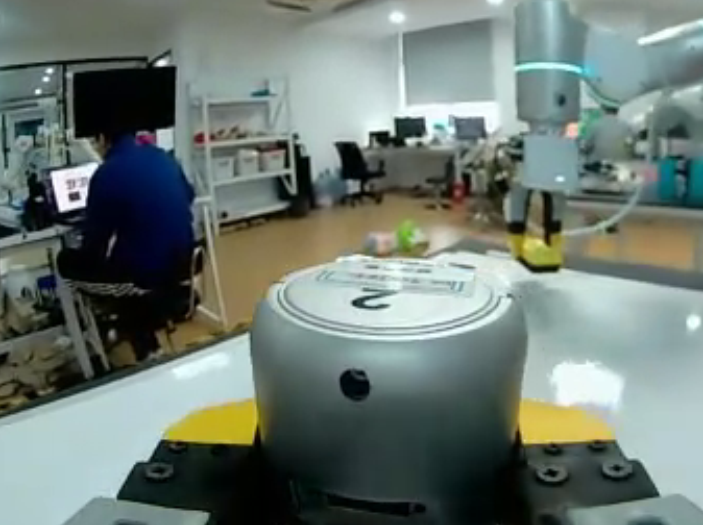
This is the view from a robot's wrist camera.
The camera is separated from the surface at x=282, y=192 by 5.37 m.
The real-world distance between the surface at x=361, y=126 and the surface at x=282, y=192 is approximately 1.55 m.
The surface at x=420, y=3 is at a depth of 4.40 m.
